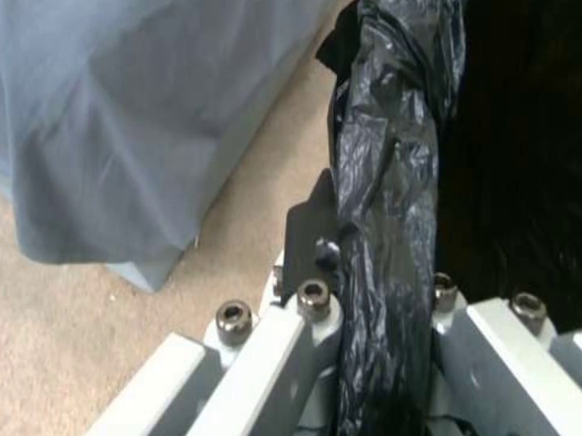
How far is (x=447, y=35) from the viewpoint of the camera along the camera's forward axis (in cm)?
12.0

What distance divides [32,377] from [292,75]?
503 mm

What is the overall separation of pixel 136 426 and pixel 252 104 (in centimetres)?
45.5

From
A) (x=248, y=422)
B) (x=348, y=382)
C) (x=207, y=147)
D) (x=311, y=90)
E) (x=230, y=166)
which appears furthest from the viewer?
(x=311, y=90)

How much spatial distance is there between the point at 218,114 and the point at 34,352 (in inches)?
13.54

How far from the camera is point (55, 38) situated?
0.991 ft

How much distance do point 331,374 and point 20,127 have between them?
1.009ft

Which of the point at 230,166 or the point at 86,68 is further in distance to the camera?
the point at 230,166

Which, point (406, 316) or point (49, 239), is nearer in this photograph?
point (406, 316)

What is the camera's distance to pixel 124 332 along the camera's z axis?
1.664 ft

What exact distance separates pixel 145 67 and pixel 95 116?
55mm

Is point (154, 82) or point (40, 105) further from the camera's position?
point (154, 82)

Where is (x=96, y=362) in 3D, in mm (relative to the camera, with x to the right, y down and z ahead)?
(-241, 135, 493)

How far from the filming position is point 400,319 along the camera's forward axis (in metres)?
0.097

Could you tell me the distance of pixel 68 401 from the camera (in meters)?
0.478

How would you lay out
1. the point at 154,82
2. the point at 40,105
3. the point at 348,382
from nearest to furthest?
1. the point at 348,382
2. the point at 40,105
3. the point at 154,82

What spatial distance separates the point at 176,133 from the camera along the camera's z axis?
38.4 cm

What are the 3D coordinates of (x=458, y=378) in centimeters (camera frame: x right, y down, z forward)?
(4.1, 2.9, 9.6)

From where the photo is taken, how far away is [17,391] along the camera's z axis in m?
0.497

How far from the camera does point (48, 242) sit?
14.00 inches

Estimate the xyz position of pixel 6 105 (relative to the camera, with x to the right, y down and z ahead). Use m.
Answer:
(-0.215, -0.064, 0.298)

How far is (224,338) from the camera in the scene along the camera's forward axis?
9.5 cm

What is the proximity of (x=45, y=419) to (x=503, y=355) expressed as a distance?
21.18 inches
